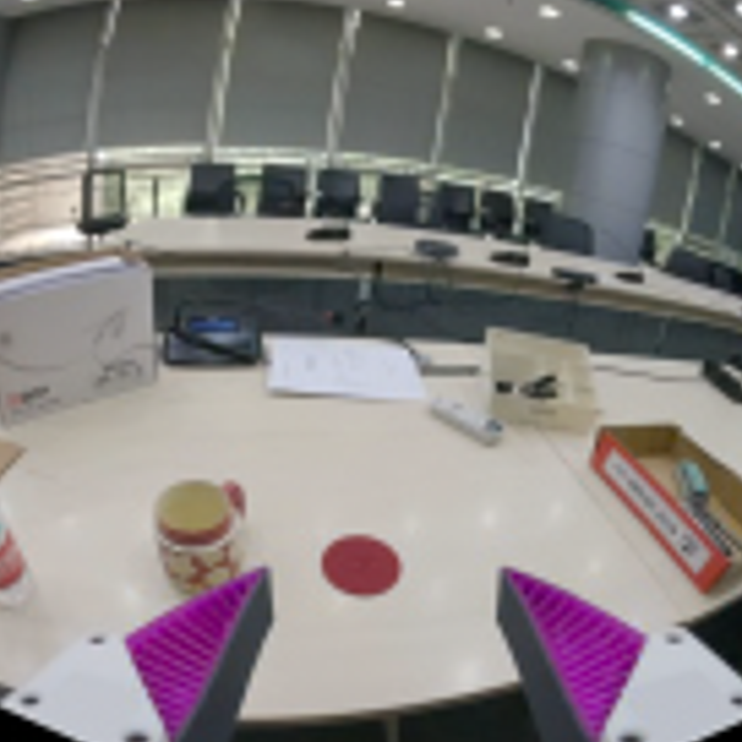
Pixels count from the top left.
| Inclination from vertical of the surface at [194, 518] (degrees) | 87 deg |
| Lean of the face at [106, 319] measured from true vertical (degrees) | 0 deg |
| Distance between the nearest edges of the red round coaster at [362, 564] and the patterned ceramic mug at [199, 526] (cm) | 10 cm |
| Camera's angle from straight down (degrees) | 65 deg |
